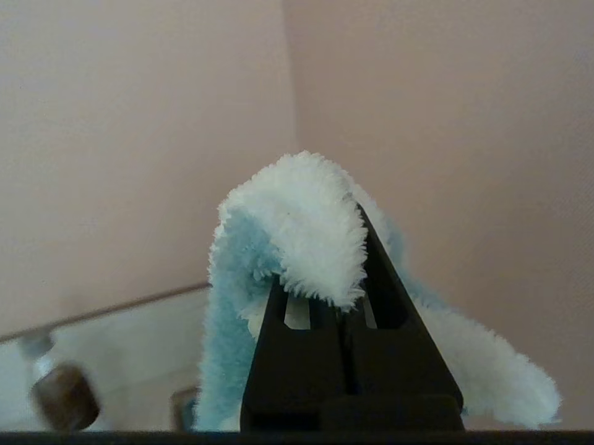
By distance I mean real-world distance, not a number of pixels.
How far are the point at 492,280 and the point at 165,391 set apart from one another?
1.870 feet

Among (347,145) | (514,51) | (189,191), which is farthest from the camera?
(189,191)

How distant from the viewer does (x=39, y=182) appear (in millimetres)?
544

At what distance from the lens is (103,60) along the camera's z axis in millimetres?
502

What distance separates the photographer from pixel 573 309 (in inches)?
10.38

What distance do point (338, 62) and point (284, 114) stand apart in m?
0.162

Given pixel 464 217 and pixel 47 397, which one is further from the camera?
pixel 47 397

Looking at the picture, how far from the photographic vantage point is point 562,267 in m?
0.266

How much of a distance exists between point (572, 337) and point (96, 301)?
0.640 meters

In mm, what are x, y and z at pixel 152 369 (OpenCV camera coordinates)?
(-255, 259, 697)

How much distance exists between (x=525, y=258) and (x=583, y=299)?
1.84 inches

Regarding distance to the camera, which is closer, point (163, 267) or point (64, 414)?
point (64, 414)

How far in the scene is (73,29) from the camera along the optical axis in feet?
1.575

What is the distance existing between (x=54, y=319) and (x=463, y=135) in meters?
0.651

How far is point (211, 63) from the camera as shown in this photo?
0.537 meters

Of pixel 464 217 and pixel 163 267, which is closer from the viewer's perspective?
pixel 464 217

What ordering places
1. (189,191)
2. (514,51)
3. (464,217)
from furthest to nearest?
(189,191)
(464,217)
(514,51)

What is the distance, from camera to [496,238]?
312mm

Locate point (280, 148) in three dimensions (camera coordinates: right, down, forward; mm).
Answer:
(-26, -113, 615)

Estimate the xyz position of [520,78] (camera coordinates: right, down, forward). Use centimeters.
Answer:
(14.4, -9.3, 25.5)

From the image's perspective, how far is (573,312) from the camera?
264 millimetres

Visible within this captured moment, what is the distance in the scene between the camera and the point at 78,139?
0.535 meters

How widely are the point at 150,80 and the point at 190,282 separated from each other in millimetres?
328
